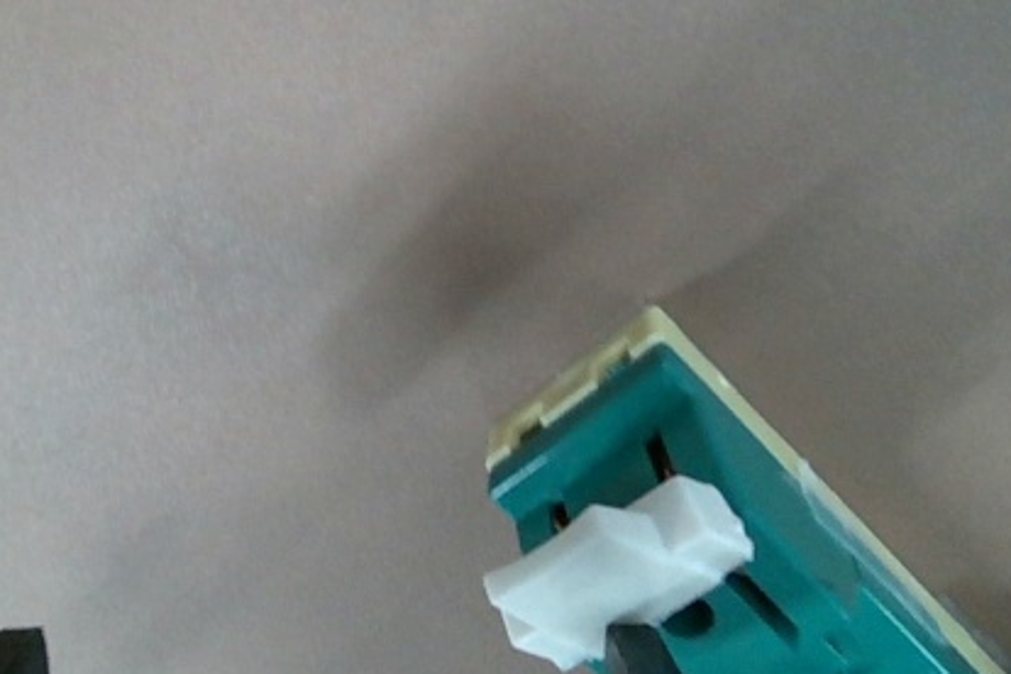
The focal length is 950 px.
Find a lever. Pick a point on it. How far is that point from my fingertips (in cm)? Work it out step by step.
Where the fingertips would meet: pixel (327, 641), depth ≈ 16.4 cm
Lever: pixel (619, 572), depth ≈ 14.3 cm
Ahead = object depth − fingertip depth = 14.3 − 16.4 = -2.1 cm
Right of the fingertips ≈ 4.6 cm
Down from the fingertips ≈ -1.8 cm
Straight-line distance = √(ahead² + right² + down²) = √((-2.1)² + 4.6² + (-1.8)²) = 5.4 cm
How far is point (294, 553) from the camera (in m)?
0.22
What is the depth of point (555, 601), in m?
0.15
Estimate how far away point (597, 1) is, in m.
0.17
